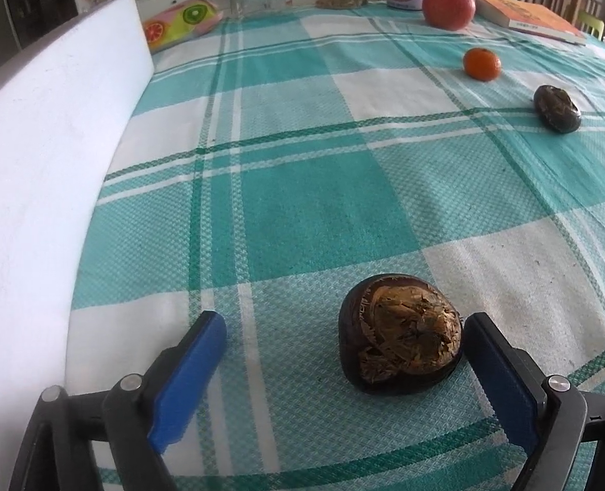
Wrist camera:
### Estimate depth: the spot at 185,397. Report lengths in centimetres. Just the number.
8

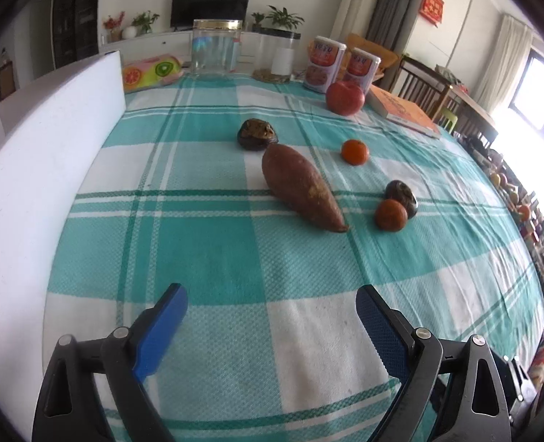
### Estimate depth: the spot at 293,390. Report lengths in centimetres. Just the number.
11

